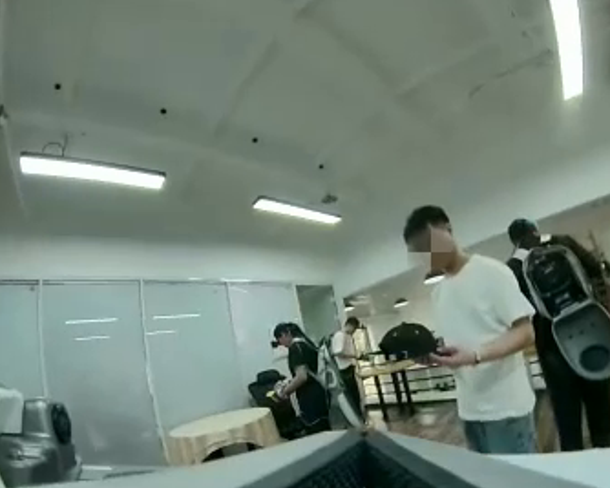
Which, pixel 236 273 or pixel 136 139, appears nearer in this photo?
pixel 136 139

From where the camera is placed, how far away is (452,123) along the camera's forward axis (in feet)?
10.393

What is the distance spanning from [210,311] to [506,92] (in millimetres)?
4450

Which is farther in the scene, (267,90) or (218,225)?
(218,225)

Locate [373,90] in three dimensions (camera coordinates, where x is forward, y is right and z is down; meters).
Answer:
(2.759, 0.661, -1.657)

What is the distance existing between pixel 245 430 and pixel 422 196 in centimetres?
375.8

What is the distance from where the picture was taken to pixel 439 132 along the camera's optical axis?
334.8cm

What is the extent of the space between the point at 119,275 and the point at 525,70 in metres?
4.956

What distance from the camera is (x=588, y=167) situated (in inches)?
87.29

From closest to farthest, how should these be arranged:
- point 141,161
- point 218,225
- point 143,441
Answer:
point 143,441 < point 141,161 < point 218,225

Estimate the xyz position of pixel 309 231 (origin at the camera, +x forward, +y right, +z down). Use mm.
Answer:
(4857, 75, -225)

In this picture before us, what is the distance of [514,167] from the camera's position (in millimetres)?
2919

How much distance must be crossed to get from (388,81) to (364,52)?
17.89 inches

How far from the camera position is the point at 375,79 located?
2.620 m

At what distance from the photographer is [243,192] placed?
13.079ft

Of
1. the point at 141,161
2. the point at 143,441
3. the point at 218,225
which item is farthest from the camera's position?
the point at 218,225

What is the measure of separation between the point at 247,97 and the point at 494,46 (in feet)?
8.155

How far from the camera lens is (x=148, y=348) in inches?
108.17

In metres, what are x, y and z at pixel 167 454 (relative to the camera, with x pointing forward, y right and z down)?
(2.322, -1.562, 2.082)

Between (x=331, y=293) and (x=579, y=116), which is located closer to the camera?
(x=579, y=116)

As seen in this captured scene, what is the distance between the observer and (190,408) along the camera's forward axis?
2.709 metres

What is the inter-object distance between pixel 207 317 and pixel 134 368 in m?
1.015

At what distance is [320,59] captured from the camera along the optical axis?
240.2 cm
